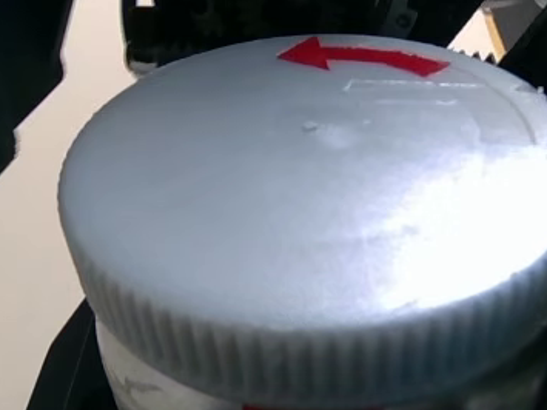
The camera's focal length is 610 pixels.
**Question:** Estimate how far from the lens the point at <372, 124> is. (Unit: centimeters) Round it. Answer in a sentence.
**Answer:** The point at <372, 124> lies at roughly 9 cm from the camera.

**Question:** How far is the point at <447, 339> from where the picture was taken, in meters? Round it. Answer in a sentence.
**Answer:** Relative to the camera, the point at <447, 339> sits at a depth of 0.07 m.

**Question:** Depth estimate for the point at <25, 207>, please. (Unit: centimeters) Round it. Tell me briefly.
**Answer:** The point at <25, 207> is at a depth of 33 cm.

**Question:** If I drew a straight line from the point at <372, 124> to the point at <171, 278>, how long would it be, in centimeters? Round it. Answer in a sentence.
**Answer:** The Euclidean distance from the point at <372, 124> to the point at <171, 278> measures 4 cm.

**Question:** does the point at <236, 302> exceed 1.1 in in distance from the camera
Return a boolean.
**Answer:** True

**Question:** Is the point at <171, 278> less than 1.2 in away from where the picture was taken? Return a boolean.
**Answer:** False

